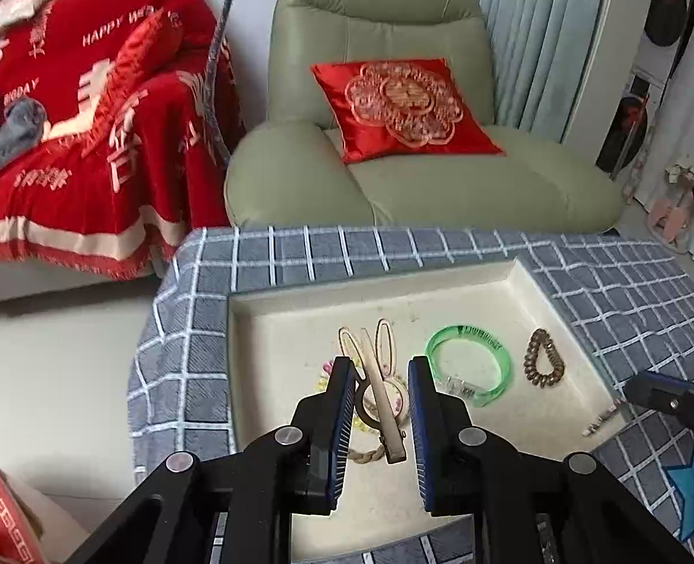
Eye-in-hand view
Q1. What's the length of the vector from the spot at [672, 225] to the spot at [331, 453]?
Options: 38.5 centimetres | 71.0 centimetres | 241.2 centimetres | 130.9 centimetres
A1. 241.2 centimetres

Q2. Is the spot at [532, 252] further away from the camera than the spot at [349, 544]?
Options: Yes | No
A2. Yes

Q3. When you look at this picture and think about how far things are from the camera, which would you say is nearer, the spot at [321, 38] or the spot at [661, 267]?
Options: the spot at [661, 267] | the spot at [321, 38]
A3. the spot at [661, 267]

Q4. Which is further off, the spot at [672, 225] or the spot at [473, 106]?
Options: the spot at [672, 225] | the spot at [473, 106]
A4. the spot at [672, 225]

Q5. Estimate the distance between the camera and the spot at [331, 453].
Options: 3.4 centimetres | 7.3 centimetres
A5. 7.3 centimetres

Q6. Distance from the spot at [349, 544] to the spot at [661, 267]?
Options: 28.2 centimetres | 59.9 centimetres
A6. 59.9 centimetres

